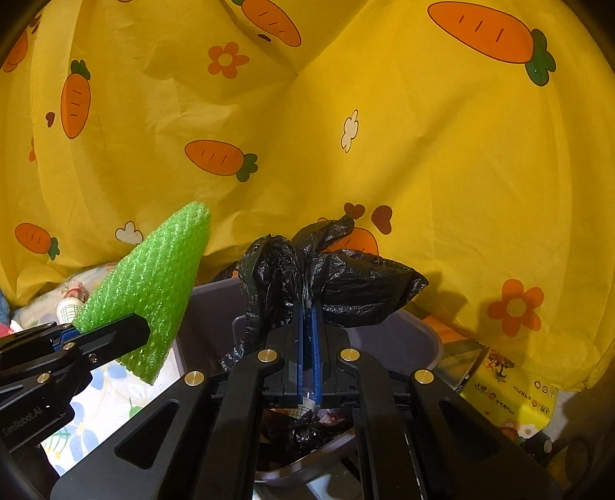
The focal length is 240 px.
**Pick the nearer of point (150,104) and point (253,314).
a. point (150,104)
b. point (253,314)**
b

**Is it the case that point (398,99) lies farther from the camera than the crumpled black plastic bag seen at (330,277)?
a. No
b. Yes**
b

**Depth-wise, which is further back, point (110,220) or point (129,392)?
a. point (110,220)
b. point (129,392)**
a

